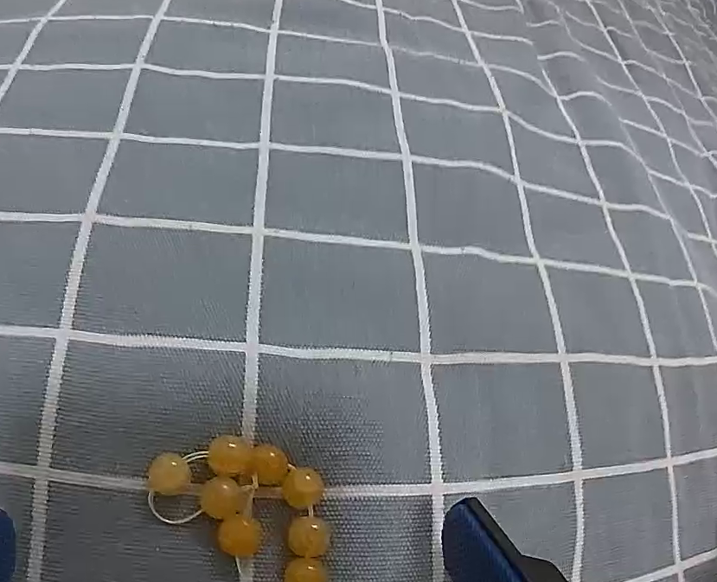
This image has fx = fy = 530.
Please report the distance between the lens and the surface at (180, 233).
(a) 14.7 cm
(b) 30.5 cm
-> a
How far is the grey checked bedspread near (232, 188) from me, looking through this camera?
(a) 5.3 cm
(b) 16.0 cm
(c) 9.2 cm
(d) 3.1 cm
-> b
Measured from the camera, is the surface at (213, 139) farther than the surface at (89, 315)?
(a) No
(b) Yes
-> b
